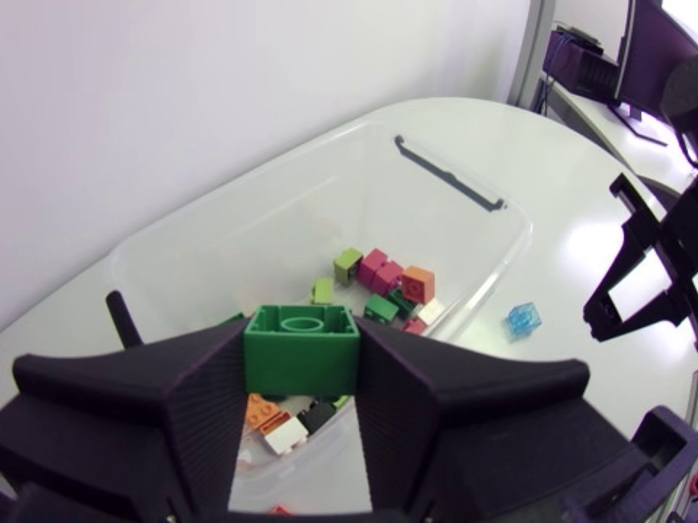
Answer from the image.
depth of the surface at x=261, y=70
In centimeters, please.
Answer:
About 42.6 centimeters.
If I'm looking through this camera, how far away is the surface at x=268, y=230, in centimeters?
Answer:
About 28.3 centimeters.
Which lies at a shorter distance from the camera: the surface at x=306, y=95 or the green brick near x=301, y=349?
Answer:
The green brick near x=301, y=349.
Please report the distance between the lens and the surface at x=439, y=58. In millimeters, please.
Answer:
About 778 millimeters.
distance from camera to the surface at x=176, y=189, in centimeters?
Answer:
About 44.6 centimeters.
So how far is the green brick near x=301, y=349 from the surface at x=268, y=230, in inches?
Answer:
About 8.2 inches.
